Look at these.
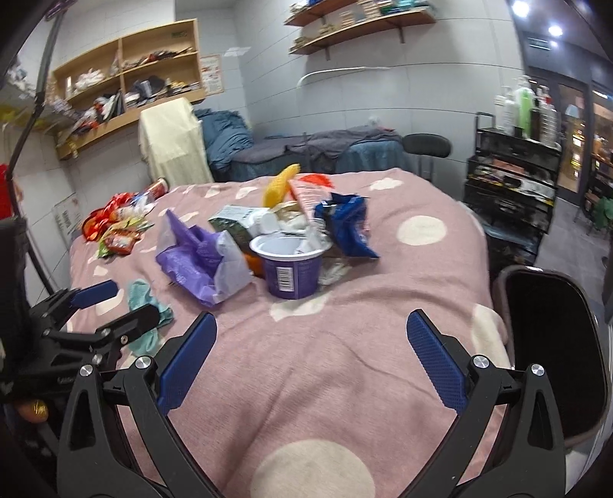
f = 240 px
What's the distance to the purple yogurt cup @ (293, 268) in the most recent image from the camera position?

0.245 m

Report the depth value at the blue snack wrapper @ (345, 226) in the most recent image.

0.260 m

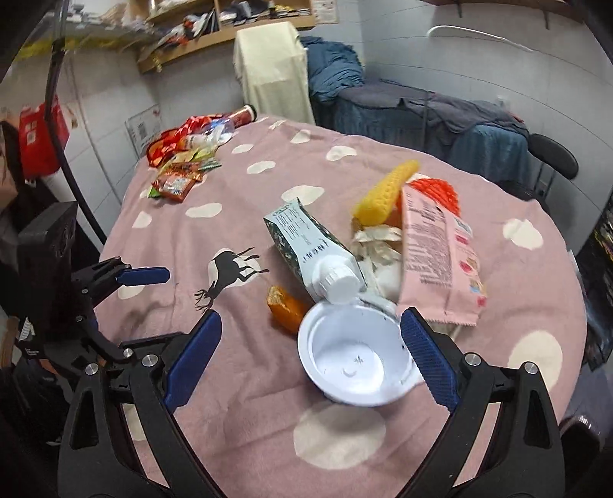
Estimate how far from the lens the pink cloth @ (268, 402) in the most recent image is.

0.150 m

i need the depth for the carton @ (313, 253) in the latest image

0.191 m

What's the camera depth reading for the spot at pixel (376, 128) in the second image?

1.137 m

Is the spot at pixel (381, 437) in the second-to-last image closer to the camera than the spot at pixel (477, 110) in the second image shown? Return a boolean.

true

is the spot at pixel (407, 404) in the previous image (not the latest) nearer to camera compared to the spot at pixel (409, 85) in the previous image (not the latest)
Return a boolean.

true

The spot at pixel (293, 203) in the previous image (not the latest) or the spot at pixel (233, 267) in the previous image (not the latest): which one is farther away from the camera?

the spot at pixel (293, 203) in the previous image (not the latest)

